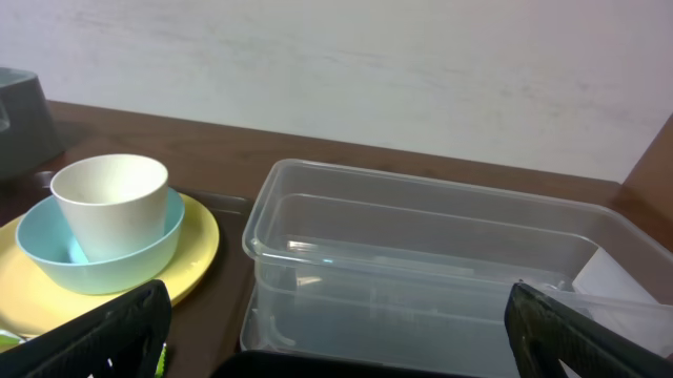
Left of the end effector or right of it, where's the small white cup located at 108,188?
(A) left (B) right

(A)

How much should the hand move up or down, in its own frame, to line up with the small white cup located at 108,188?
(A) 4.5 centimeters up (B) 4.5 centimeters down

(B)

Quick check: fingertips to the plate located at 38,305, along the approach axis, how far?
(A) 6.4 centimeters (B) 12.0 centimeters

(B)

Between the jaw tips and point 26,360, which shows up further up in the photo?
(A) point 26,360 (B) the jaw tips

(B)

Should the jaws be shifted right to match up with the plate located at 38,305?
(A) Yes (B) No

(B)

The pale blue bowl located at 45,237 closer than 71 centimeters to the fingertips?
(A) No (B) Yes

(B)

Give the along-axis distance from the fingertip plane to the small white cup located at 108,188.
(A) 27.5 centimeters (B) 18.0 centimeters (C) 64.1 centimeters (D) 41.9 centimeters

(B)

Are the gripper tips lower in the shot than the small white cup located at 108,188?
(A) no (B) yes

(B)

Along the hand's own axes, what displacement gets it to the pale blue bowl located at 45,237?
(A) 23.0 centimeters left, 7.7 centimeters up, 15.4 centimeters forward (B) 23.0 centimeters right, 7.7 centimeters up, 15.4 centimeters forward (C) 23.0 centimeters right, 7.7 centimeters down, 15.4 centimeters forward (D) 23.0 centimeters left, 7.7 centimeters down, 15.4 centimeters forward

(D)

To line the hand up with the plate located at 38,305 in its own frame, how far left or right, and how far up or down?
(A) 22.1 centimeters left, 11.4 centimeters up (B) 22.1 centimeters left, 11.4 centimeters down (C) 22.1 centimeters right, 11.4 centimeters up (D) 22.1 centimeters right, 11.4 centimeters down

(B)

